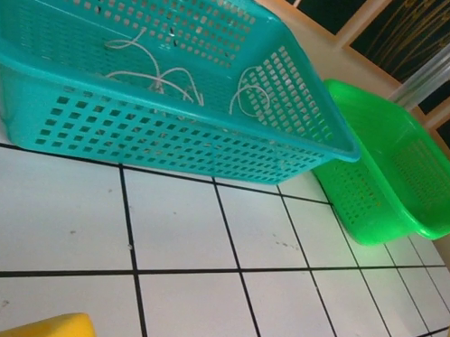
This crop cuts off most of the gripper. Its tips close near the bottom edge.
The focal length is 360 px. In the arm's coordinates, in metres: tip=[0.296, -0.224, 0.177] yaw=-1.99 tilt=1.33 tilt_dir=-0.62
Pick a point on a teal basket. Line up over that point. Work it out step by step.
Teal basket: at (46, 32)
Going straight down, the gripper lands: below the image
Gap right in the image ≈ -0.148 m
Gap up in the image ≈ 0.312 m
Image right, in the arm's axes = (cos(yaw), sin(yaw)) = (cos(-1.99), sin(-1.99)) = (-0.407, -0.913)
Image up, in the arm's axes = (-sin(yaw), cos(yaw)) = (0.913, -0.407)
Move = gap right · image right + gap up · image up = -0.148 · (-0.407, -0.913) + 0.312 · (0.913, -0.407) = (0.345, 0.008) m
Target = tip + move = (0.296, -0.224) + (0.345, 0.008) = (0.641, -0.216) m
Length of the move = √(0.345² + 0.008²) = 0.345 m
Lined up before the move (within 0.02 m)? 0.345 ≥ 0.02, so no
